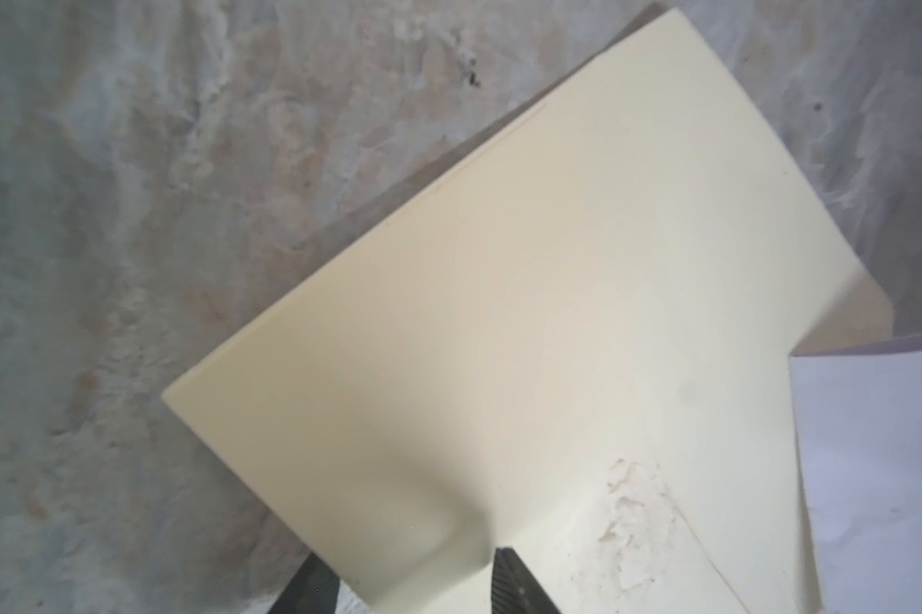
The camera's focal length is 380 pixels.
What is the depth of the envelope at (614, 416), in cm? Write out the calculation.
True span ≈ 16.2 cm
Edges: (369, 606), (844, 240)
Apparent span = √((844 - 369)² + (606 - 240)²) = 600 px
Distance = focal length · true span / apparent span = 380 · 16.2 / 600 = 10.3 cm
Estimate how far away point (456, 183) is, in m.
0.083
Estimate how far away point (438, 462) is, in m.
0.094
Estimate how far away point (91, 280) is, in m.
0.073
